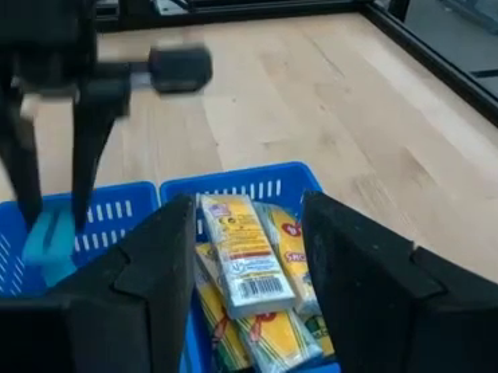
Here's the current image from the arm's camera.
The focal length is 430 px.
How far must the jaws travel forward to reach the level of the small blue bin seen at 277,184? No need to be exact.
20 cm

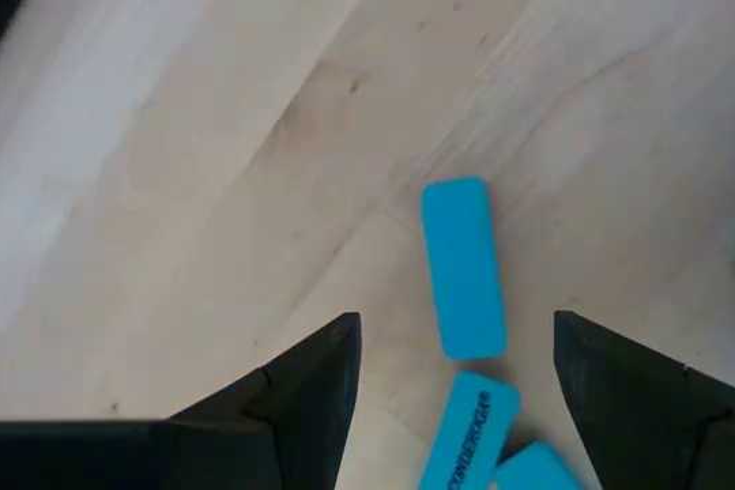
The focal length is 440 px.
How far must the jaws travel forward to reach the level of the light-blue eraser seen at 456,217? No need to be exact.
3 cm

